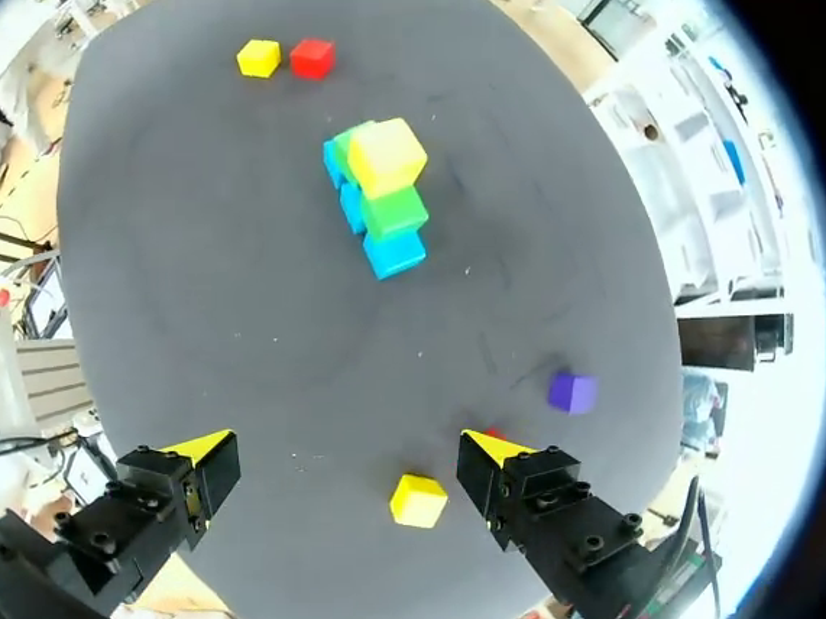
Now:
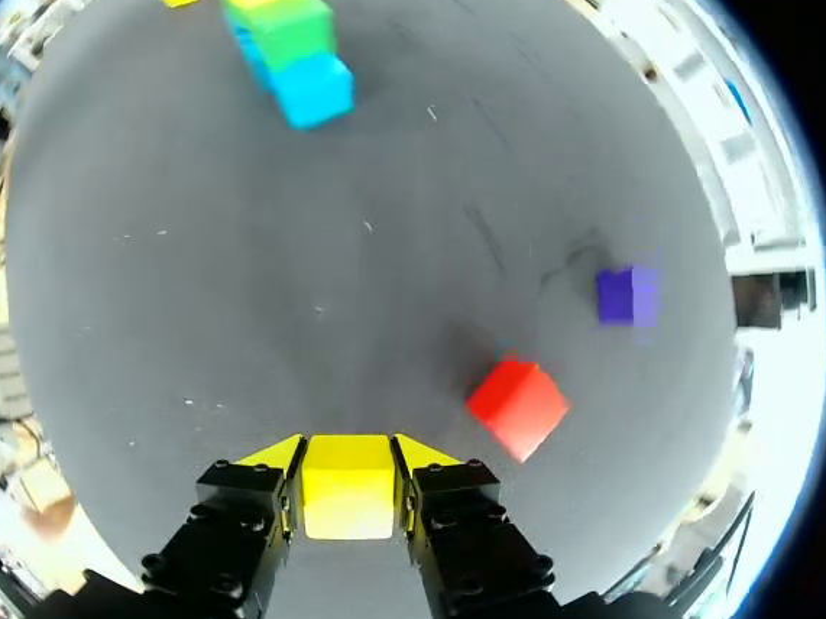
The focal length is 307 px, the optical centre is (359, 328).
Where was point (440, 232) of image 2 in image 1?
[462, 356]
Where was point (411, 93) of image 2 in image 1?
[455, 246]
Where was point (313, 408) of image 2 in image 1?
[379, 458]
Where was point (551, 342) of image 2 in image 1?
[520, 417]
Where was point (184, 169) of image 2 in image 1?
[288, 290]
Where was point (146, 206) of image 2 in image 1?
[255, 313]
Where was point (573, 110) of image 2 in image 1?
[566, 245]
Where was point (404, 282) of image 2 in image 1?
[439, 387]
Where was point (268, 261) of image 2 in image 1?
[358, 371]
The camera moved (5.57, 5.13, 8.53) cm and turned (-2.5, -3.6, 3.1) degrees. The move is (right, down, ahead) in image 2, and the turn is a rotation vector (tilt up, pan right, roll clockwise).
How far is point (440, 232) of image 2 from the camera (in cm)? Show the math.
In image 1: (462, 356)
Lens distortion: small
Corrected for the turn = (462, 356) rotated by (2.5, 3.6, -3.1) degrees = (485, 337)
Parallax in y = 337 - 232 = 105 px
Pixels from centre = 337 - 328 = 9 px
Depth = (focal length × move down - pixels from centre × move ahead) / parallax = (307 × 5.13 - 9 × 8.53) / 105 = (1574.91 - 76.77) / 105 = 1498.14 / 105 = 14.3 cm
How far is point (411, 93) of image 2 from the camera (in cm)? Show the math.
In image 1: (455, 246)
Lens distortion: too large to triangulate
Depth ≈ 12.9 cm
